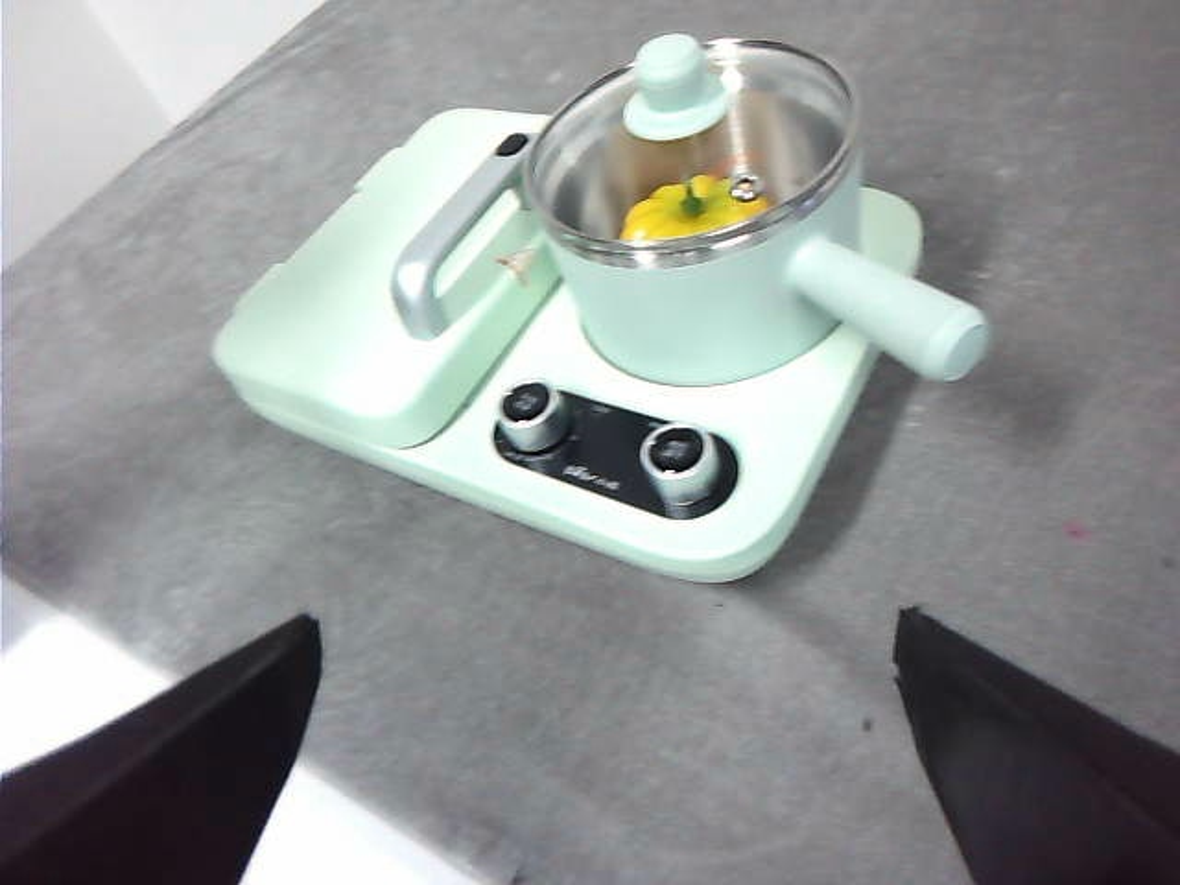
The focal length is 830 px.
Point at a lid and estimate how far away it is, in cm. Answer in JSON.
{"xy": [756, 115], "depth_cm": 40.6}
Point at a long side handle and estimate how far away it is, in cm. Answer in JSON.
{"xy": [419, 262], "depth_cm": 42.2}
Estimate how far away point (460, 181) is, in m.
0.516
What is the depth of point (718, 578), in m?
0.368
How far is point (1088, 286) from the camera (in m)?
0.459
